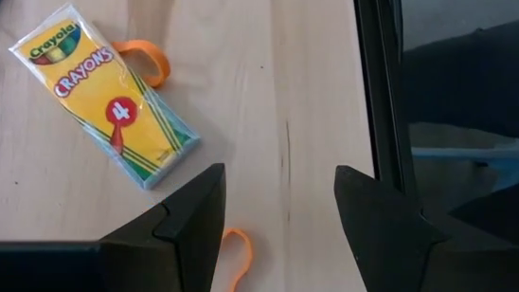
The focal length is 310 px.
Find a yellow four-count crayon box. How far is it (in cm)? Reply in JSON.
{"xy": [104, 103], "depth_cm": 14.8}
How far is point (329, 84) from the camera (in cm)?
17.5
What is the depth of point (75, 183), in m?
0.154
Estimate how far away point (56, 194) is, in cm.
15.3
